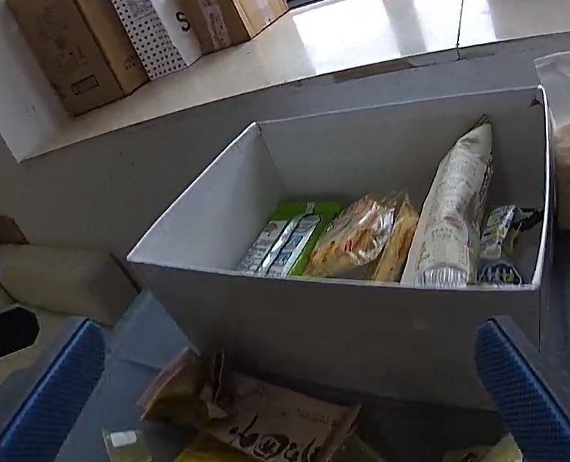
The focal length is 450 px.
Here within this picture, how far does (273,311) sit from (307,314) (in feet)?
0.082

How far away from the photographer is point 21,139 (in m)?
0.878

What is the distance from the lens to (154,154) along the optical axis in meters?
0.667

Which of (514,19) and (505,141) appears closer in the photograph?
(505,141)

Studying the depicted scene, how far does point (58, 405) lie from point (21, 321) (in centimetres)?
9.8

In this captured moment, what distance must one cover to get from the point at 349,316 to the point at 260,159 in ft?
0.854

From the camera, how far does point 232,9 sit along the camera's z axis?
78.8 centimetres

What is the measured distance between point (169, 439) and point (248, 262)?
0.179 m

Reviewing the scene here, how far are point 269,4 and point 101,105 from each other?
43.3 cm

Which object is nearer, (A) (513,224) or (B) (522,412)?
(B) (522,412)

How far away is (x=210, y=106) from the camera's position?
1.846ft

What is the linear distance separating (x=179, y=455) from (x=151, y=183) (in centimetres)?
50.6

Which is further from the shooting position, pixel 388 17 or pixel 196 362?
pixel 388 17

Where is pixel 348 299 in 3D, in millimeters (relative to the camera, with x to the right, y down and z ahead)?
(33, 35, 229)

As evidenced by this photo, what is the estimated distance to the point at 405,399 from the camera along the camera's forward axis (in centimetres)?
28.1

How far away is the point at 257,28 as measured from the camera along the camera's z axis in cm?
84.3

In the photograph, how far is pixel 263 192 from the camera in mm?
470

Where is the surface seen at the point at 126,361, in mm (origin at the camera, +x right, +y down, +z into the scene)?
(-159, 134, 424)

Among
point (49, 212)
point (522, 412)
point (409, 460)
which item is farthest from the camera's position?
point (49, 212)

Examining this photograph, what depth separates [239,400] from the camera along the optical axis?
0.312 metres

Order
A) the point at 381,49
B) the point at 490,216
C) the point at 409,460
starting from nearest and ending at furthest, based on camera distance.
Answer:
1. the point at 409,460
2. the point at 490,216
3. the point at 381,49

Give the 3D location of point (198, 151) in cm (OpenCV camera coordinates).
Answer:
(-12.3, -11.2, 62.5)

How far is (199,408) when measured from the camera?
0.289m
